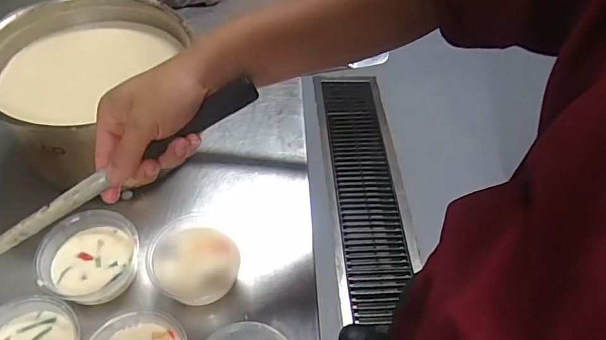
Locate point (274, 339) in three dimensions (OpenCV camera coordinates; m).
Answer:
(-0.028, 0.168, 0.449)

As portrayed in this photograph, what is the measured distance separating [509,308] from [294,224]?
32.4 cm

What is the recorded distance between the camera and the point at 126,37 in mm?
638

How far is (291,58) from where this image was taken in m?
0.40

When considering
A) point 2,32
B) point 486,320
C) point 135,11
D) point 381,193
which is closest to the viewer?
point 486,320

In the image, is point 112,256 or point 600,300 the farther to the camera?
point 112,256

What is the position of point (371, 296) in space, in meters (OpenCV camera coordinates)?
(0.217, 0.404, 1.455)

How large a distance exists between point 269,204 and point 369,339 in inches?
32.74

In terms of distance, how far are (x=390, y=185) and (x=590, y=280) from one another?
1526mm

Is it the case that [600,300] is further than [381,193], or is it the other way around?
[381,193]

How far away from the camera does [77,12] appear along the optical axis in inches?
24.77

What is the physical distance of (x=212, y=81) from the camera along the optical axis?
1.223ft

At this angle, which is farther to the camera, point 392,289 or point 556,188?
point 392,289

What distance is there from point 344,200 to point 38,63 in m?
1.22

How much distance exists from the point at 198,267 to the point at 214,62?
0.805 ft

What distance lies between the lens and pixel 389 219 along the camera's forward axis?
5.460 feet

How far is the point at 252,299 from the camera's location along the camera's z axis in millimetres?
524

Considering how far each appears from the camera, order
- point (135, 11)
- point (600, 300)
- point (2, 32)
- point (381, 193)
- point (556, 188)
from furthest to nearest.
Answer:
point (381, 193), point (135, 11), point (2, 32), point (556, 188), point (600, 300)

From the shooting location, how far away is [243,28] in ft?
1.22

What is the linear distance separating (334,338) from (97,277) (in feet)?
3.33

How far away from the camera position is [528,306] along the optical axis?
295 mm

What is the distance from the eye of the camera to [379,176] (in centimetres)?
178.3

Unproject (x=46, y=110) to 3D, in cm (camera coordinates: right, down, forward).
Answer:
(-31.7, -7.4, 56.3)
